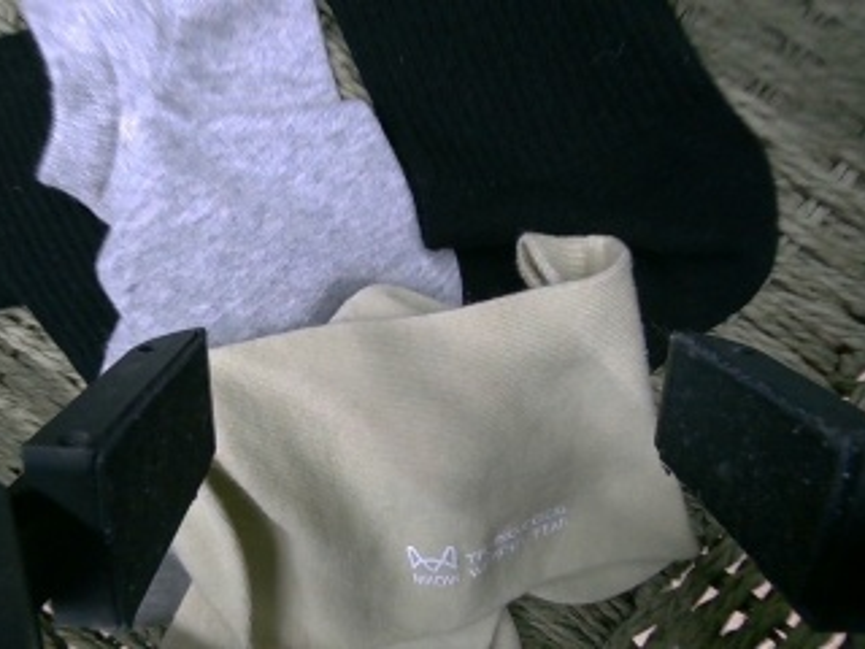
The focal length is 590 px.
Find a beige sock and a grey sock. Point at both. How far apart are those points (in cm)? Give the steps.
Beige sock: pixel (436, 482), depth ~ 13.3 cm
Grey sock: pixel (233, 169), depth ~ 13.9 cm
Offset across the image ~ 8.7 cm
Depth offset = 13.9 - 13.3 = 0.6 cm
Total distance = sqrt(offset across the image**2 + depth offset**2) = sqrt(8.7**2 + 0.6**2) = 8.7 cm
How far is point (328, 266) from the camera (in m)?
0.14
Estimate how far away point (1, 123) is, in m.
0.15
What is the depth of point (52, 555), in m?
0.07
